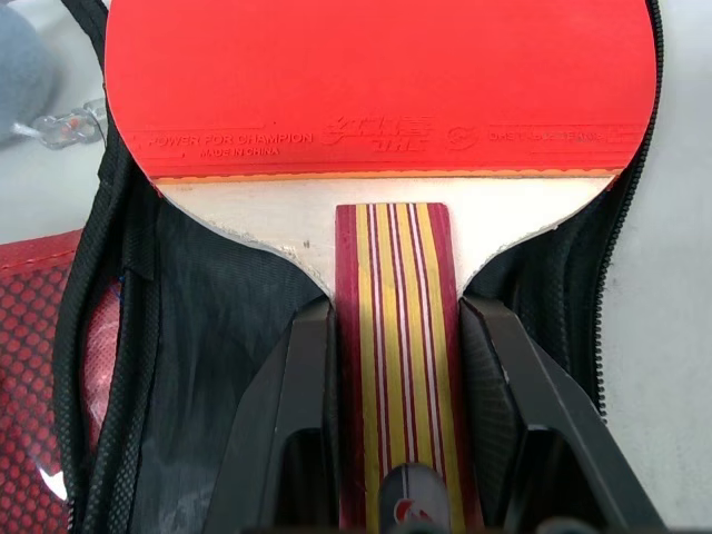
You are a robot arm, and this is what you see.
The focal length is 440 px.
depth of the open case at (199, 367): 10.7 cm
est. distance the spot at pixel (649, 239) to the open case at (199, 367): 12.4 cm
the spot at pixel (330, 492) camera range: 6.1 cm
direct distance the table tennis paddle at (379, 83)–the spot at pixel (180, 273): 7.0 cm
